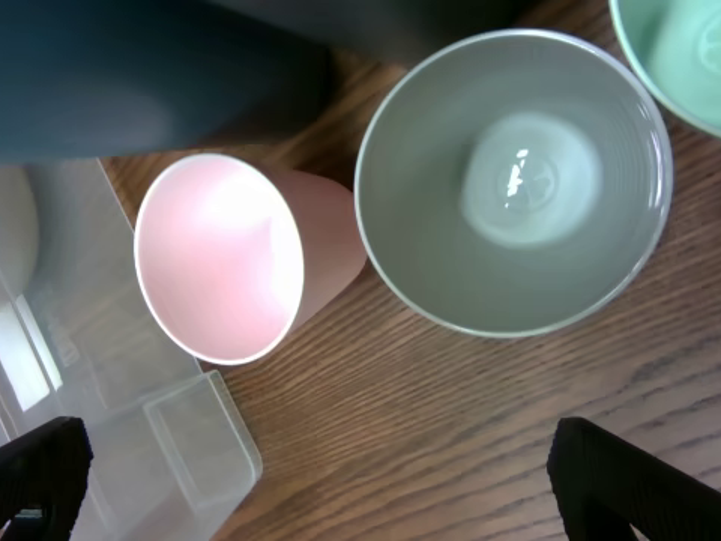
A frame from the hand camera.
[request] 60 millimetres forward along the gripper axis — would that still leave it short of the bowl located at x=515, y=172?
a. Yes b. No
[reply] a. Yes
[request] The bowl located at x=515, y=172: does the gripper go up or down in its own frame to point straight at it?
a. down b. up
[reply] b. up
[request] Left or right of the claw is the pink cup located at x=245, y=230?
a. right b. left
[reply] b. left
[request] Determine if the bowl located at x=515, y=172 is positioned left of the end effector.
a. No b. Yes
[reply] a. No
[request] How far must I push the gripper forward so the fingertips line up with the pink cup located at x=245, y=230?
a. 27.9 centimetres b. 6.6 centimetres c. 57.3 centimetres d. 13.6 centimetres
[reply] d. 13.6 centimetres
